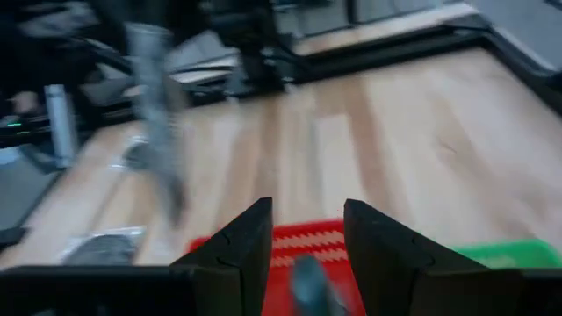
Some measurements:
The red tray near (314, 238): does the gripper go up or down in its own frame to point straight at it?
down
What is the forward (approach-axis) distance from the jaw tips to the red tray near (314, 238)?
10.9cm
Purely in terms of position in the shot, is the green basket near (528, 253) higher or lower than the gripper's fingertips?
lower
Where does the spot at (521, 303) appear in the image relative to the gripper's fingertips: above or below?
below
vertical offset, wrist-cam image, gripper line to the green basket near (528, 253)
down 6.8cm
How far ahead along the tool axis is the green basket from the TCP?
5.7cm
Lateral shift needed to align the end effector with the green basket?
right 15.2cm
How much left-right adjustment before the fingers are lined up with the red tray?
right 1.8cm
